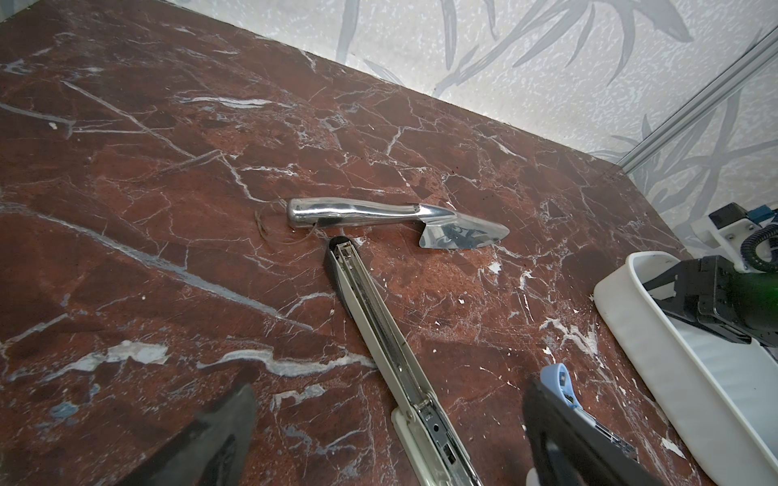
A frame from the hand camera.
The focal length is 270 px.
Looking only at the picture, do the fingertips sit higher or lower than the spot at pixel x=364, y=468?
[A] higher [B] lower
[A] higher
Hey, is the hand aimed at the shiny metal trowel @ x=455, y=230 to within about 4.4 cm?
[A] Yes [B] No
[B] No
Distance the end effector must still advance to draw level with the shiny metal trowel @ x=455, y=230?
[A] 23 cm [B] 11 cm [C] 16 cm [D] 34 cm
[A] 23 cm
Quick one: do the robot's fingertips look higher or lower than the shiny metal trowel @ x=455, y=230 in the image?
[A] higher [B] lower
[B] lower
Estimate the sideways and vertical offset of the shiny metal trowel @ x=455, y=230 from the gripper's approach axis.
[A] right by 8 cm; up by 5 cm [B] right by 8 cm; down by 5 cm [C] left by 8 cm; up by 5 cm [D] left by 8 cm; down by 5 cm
[B] right by 8 cm; down by 5 cm
